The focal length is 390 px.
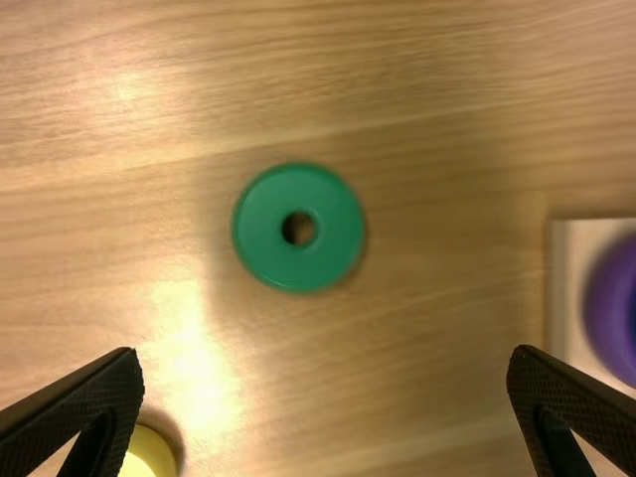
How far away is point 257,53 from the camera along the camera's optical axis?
0.585 ft

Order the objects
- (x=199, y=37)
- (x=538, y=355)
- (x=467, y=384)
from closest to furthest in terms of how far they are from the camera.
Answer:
(x=538, y=355), (x=199, y=37), (x=467, y=384)

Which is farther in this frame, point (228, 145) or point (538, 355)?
point (228, 145)

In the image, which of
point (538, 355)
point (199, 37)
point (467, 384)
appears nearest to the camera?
point (538, 355)

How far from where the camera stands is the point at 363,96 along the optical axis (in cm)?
18.5

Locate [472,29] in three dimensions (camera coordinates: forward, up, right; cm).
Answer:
(18.9, 10.2, 7.4)

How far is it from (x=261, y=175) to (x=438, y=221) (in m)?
0.09

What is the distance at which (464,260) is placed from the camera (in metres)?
0.20

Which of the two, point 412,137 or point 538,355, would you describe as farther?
point 412,137

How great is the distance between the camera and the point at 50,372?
176 mm

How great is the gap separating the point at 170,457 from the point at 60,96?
170 millimetres

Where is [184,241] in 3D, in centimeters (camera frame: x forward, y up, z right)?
(17.9, -0.3, -6.3)

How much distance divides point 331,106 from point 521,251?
12.0 centimetres

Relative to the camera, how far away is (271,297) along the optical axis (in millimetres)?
185

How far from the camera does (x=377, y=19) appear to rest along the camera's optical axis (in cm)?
18.3

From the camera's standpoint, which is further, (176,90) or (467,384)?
(467,384)

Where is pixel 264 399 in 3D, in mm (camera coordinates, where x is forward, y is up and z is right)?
(187, -79, -27)

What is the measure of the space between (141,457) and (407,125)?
7.50 inches

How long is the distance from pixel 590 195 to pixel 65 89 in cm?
25.9

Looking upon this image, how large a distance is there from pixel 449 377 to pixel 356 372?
0.159ft

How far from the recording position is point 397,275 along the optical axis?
19.1 cm

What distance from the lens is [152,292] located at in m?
0.18

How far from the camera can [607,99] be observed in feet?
0.65
